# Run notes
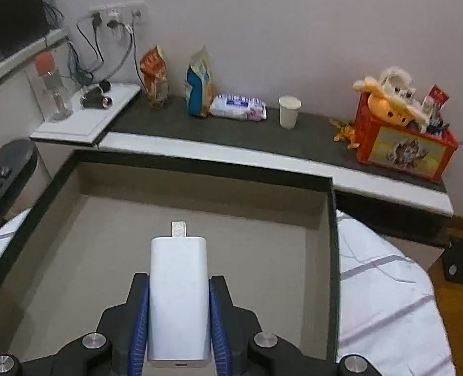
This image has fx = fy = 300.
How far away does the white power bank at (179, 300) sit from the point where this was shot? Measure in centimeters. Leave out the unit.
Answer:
10.5
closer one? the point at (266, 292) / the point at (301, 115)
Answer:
point at (266, 292)
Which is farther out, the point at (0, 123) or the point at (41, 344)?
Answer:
point at (0, 123)
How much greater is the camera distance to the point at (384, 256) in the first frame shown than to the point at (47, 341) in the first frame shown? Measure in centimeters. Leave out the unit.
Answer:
8.4
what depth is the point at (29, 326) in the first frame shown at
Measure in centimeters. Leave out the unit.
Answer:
21.2
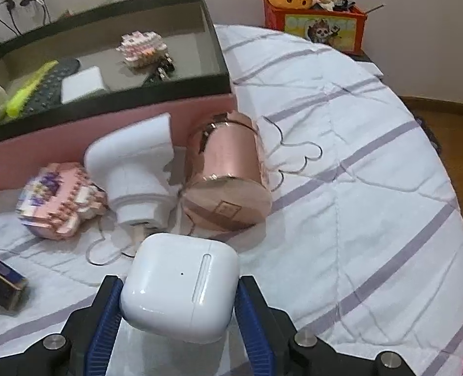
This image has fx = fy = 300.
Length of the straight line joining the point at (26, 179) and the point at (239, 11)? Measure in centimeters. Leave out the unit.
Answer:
111.0
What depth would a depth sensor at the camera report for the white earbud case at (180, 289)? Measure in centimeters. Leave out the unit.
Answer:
10.1
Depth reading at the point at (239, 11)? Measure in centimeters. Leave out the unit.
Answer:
104.1
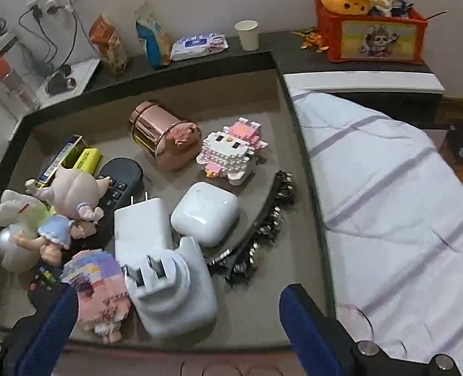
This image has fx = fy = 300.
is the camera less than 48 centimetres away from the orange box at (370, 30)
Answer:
No
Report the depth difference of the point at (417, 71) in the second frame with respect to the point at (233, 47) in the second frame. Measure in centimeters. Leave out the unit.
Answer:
93.7
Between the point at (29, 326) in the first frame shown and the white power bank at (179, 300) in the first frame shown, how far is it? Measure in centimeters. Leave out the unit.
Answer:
21.4
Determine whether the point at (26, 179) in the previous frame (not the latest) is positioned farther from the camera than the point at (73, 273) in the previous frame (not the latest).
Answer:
Yes
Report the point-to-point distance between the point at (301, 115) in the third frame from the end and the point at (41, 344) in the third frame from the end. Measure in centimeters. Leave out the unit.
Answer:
106.2
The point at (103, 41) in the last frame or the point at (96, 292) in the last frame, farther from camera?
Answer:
point at (103, 41) in the last frame
